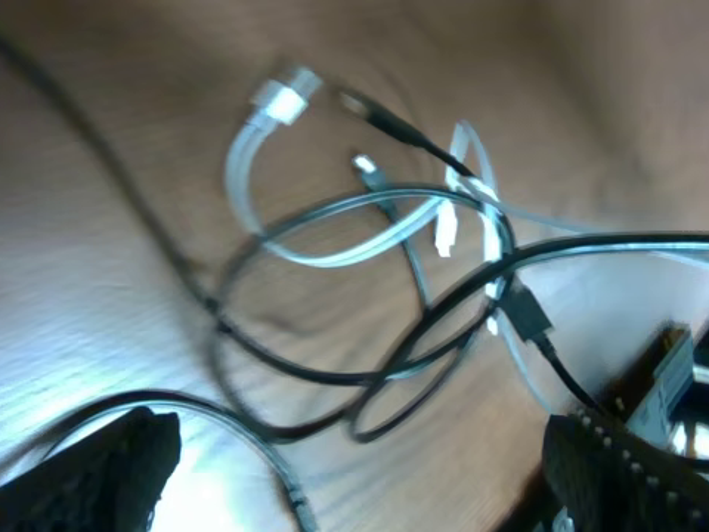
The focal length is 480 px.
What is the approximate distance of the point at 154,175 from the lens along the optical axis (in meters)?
0.184

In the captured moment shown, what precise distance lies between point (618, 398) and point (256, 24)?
440 millimetres

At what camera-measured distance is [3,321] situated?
16.0 cm

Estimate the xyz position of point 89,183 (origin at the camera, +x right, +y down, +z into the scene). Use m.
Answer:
(-0.094, -0.029, 0.171)

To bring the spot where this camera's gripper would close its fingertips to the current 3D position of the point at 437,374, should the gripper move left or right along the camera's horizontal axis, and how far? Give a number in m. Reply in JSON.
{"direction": "right", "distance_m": 0.050}

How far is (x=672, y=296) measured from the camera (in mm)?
522

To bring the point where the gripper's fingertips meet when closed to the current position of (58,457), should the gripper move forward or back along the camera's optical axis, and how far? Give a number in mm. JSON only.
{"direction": "back", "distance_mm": 24}

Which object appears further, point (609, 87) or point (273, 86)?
point (609, 87)

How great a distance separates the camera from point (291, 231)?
22.3 centimetres

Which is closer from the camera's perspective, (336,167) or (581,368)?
(336,167)

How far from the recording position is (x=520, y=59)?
0.315 m

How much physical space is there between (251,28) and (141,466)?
17.7 cm

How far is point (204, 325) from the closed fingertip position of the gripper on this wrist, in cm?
12.5

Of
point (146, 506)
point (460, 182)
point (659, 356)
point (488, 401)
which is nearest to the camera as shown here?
point (146, 506)

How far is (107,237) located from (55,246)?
0.054 ft

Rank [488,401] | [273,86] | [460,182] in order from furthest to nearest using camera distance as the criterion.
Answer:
1. [488,401]
2. [460,182]
3. [273,86]

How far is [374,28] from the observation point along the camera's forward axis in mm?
240

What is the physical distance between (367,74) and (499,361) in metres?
0.210

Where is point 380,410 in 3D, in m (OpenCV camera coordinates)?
(0.015, 0.081, 0.268)

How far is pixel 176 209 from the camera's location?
19.1cm

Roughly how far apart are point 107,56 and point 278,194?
0.270 feet

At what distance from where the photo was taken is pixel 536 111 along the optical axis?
0.331 metres

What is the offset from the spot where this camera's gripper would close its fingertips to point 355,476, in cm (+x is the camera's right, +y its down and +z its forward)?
(-0.1, 8.1, 16.6)

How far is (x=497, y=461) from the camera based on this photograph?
34.4 centimetres

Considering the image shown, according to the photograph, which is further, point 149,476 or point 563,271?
point 563,271

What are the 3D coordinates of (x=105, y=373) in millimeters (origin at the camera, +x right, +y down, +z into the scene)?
(-93, 40, 181)

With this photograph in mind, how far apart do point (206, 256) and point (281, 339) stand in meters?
0.053
